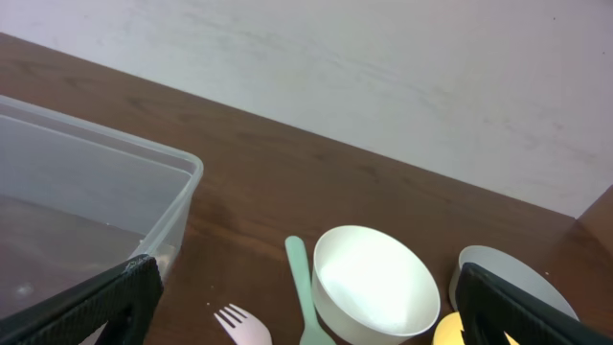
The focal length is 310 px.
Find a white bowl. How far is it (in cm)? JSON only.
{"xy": [375, 291], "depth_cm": 32.5}
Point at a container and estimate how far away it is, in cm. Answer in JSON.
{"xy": [99, 185], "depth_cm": 28.4}
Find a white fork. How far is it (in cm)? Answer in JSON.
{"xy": [245, 329], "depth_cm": 24.4}
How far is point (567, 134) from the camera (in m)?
0.545
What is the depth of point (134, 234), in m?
0.302
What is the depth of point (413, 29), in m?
0.496
